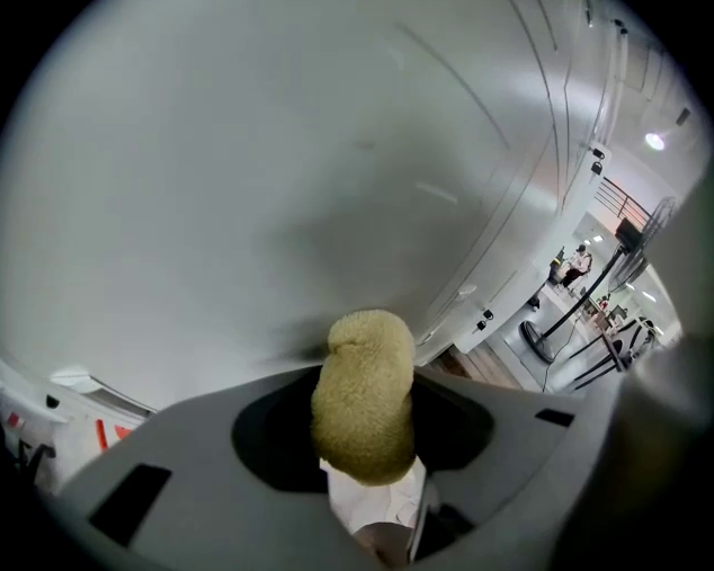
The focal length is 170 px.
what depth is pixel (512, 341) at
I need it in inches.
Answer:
Around 34.6 in
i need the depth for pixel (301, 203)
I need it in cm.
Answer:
Around 3.4 cm
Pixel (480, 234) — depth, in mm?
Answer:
Around 84 mm
